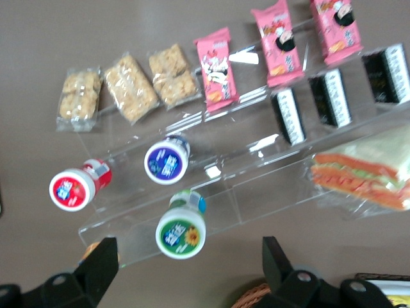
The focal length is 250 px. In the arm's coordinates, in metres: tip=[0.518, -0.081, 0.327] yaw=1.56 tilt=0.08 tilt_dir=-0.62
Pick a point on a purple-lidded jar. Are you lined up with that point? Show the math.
Purple-lidded jar: at (167, 159)
Going straight down, the gripper lands at: (211, 149)
Error right in the image ≈ -0.050 m
Error up in the image ≈ 0.016 m (measured parallel to the ground, though from here the point appears below the landing spot)
Image right, in the arm's axes = (cos(yaw), sin(yaw)) = (cos(1.56), sin(1.56)) = (0.011, 1.000)
Image up, in the arm's axes = (-sin(yaw), cos(yaw)) = (-1.000, 0.011)
Move = error right × image right + error up × image up = -0.050 × (0.011, 1.000) + 0.016 × (-1.000, 0.011) = (-0.017, -0.050) m
New position = tip + move = (0.518, -0.081) + (-0.017, -0.050) = (0.501, -0.131) m
Distance to move = √((-0.017)² + (-0.050)²) = 0.053 m
Lined up (within 0.02 m)? 0.053 ≥ 0.02, so no
